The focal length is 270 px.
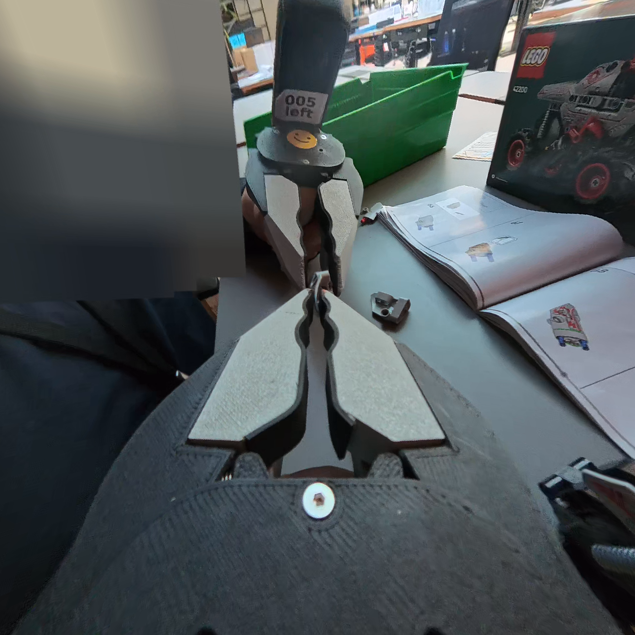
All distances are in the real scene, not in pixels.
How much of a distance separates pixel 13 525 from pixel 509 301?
1.078 feet

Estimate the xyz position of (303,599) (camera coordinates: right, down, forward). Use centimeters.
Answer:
(-0.2, 4.1, 3.9)

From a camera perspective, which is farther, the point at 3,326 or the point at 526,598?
the point at 3,326

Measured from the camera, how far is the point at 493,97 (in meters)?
0.578

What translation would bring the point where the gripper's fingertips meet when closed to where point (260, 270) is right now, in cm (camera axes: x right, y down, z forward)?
(-6.9, -4.3, 17.1)

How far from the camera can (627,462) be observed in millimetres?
100

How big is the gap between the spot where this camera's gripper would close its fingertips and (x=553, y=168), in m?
0.289

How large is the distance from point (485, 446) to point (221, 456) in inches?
2.44

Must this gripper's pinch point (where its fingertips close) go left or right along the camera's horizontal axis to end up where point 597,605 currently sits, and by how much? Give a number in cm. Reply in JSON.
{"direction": "right", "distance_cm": 4.4}

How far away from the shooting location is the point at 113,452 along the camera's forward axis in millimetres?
185

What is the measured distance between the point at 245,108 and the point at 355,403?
1.581 metres

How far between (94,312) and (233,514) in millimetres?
234

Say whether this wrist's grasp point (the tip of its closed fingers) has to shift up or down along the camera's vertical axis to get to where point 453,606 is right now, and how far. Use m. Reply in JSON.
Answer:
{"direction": "down", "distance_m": 0.056}

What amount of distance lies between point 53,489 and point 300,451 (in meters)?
0.139

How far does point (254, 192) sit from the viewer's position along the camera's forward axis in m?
0.193

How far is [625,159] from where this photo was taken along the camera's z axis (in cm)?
21.0

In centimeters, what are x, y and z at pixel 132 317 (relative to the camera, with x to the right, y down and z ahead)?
(-16.8, 0.0, 24.1)

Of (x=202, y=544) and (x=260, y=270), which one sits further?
(x=260, y=270)

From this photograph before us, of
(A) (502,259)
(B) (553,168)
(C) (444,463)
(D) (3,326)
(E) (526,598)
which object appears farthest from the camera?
(B) (553,168)

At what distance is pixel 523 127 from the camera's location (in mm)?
275

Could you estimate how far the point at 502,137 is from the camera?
0.984 feet

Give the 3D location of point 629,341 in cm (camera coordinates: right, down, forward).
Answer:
(19.6, 1.5, 16.8)

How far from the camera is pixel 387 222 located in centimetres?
32.5

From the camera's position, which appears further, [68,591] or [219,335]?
[219,335]

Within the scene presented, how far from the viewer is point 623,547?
89 millimetres

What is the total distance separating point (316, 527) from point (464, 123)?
683mm

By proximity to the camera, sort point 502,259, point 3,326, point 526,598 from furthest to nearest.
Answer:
point 502,259
point 3,326
point 526,598
